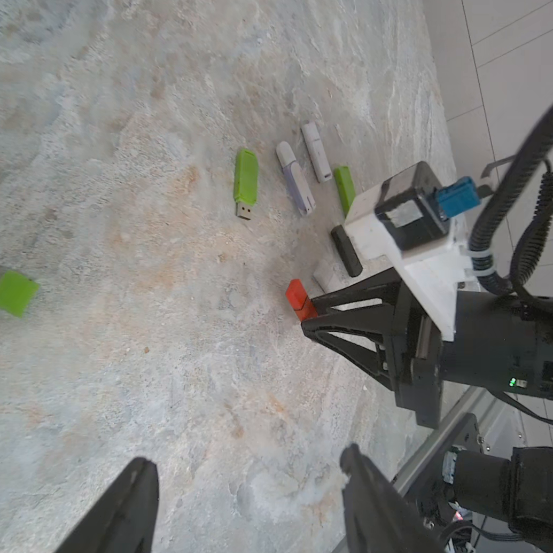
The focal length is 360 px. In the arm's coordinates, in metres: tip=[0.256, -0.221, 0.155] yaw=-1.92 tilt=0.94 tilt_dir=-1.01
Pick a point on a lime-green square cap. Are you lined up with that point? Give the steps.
Lime-green square cap: at (13, 293)
Where the gripper would land if lowered straight down: (91, 407)
Offset right in the image ~ -0.045 m
Offset up in the image ~ 0.055 m
Image right, in the arm's axes = (cos(yaw), sin(yaw)) = (cos(-1.92), sin(-1.92)) = (-0.342, -0.940)
Image up, in the arm's axes = (-sin(yaw), cos(yaw)) = (0.940, -0.342)
Move = offset right * image right + offset up * image up = -0.045 * (-0.342, -0.940) + 0.055 * (0.940, -0.342) = (0.067, 0.023) m
Target = tip + move = (0.256, -0.221) + (0.067, 0.023) = (0.323, -0.198) m
Length of the move = sqrt(0.067**2 + 0.023**2) = 0.071 m
Lined up (within 0.02 m)? 0.071 >= 0.02, so no
